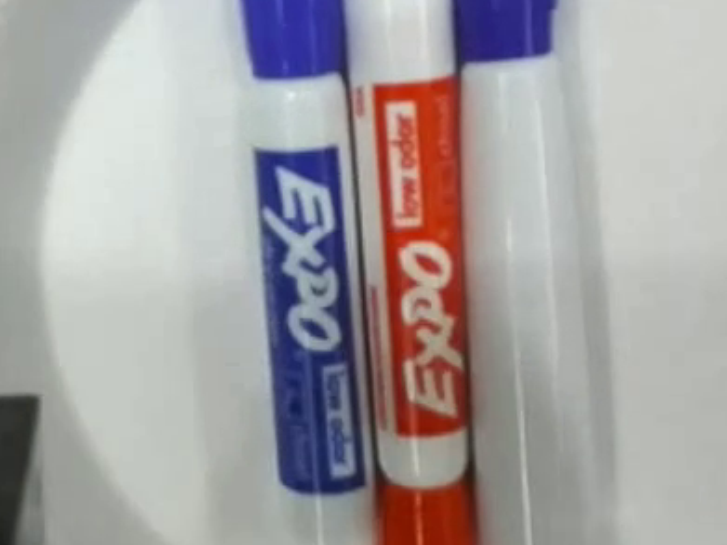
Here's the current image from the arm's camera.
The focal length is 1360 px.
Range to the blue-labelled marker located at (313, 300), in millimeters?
244 millimeters.

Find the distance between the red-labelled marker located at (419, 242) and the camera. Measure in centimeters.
24.2 centimeters.

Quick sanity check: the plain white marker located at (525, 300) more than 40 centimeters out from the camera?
No.

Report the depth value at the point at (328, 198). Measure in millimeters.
240 millimeters.

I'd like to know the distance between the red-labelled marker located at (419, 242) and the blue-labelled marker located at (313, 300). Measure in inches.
0.8 inches.

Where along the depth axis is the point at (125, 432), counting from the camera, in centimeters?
26.4 centimeters.

